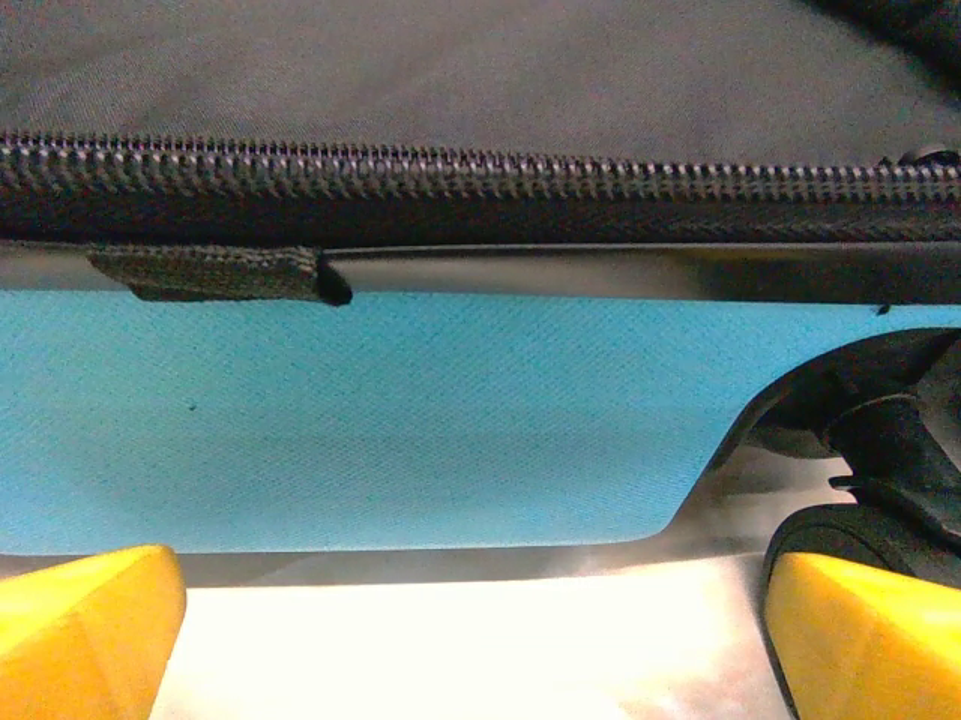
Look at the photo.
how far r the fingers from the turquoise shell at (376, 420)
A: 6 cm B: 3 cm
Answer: B
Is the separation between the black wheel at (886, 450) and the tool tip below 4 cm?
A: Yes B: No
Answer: B
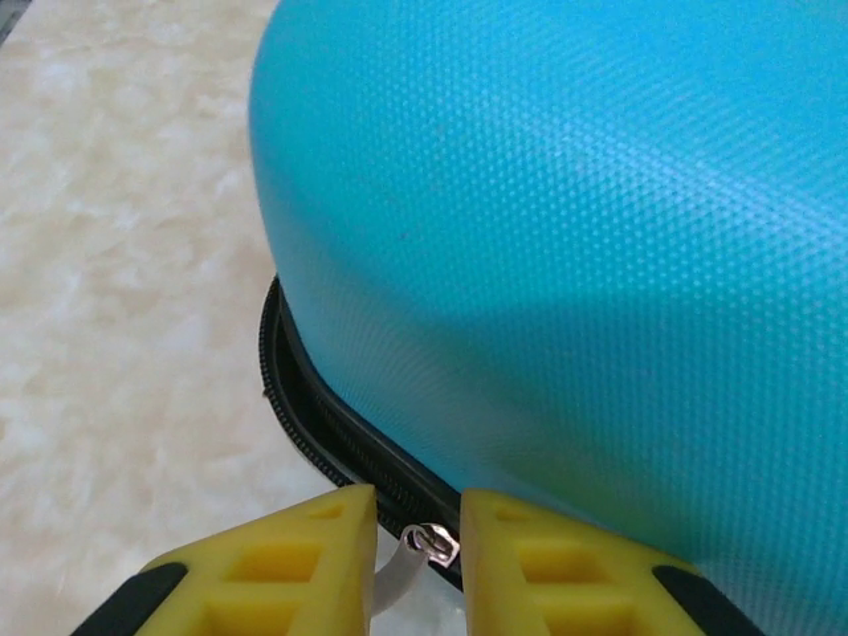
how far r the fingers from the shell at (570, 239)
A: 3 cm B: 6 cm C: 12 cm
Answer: B
